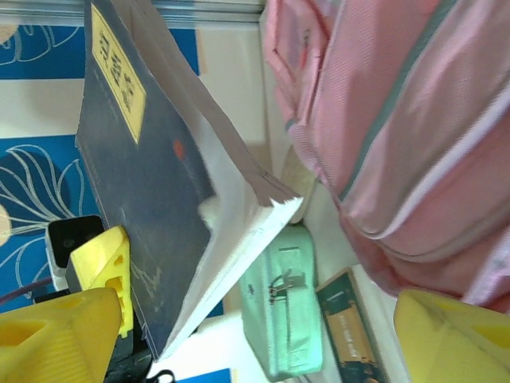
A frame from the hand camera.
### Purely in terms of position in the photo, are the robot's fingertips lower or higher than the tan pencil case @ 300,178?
lower

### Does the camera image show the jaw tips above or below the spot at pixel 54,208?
below

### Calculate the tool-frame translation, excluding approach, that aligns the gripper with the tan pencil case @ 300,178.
66 mm right / 118 mm down

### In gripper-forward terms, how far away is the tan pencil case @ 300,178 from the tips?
357 mm

